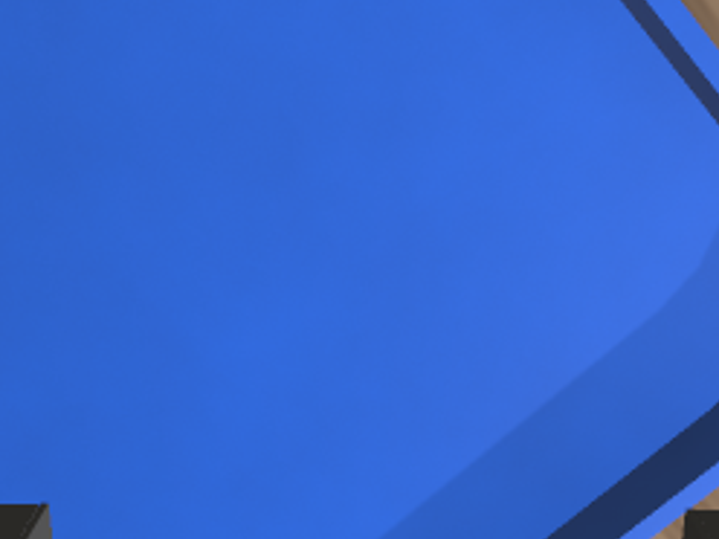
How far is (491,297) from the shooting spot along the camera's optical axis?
0.233 m

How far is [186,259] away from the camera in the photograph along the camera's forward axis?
22.9 cm

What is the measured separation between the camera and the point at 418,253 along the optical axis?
230mm

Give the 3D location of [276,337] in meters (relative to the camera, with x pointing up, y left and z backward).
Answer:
(-0.016, 0.020, -0.235)

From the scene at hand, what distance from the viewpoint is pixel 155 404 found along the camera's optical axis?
23.9cm

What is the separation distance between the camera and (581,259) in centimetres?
23.1

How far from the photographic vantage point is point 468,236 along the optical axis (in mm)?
229

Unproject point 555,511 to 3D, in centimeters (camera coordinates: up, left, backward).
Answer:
(-6.2, -5.0, -24.9)

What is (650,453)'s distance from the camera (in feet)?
0.805

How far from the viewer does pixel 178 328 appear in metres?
0.234
